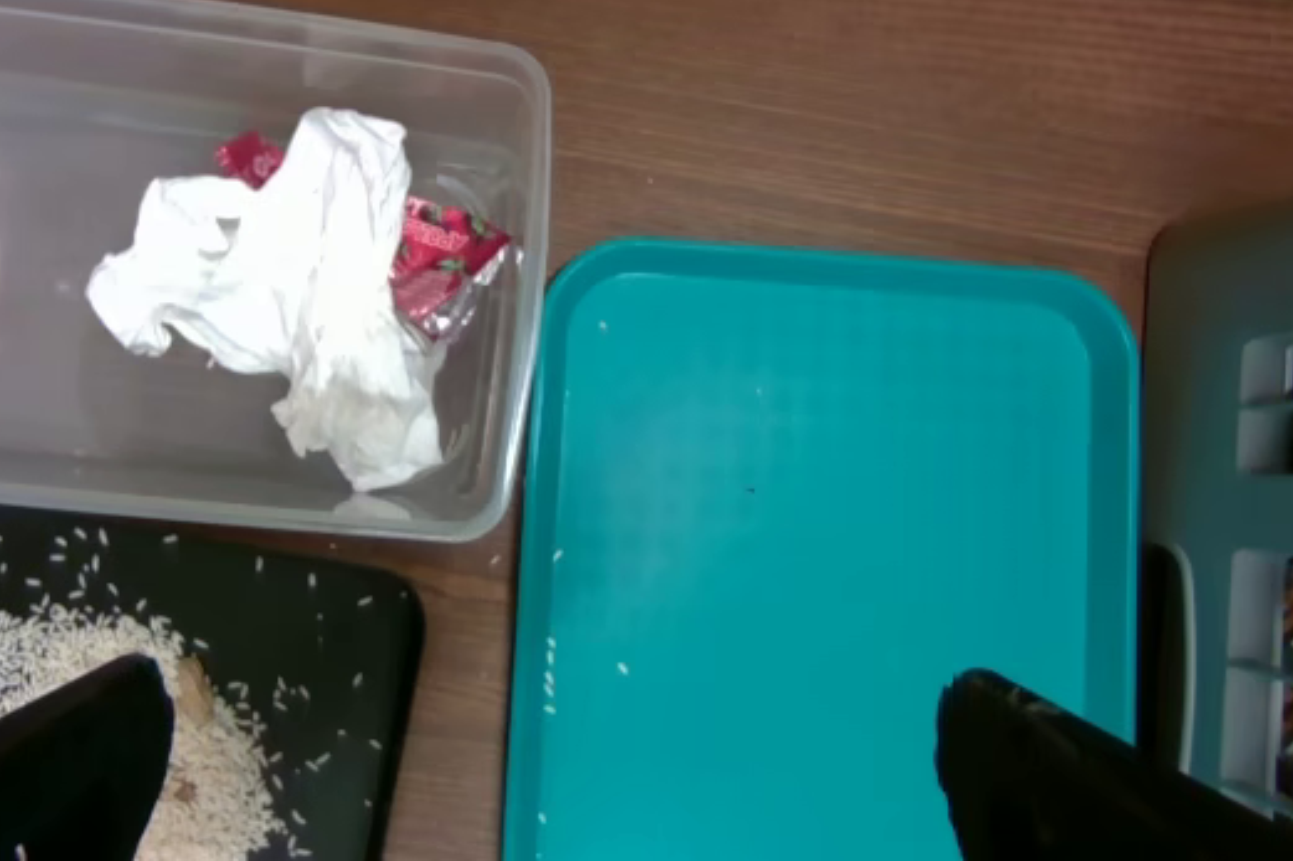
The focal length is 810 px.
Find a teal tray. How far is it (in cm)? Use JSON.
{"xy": [830, 502], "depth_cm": 40.0}
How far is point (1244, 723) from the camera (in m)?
0.351
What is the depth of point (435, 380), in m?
0.384
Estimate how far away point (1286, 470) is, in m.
0.343
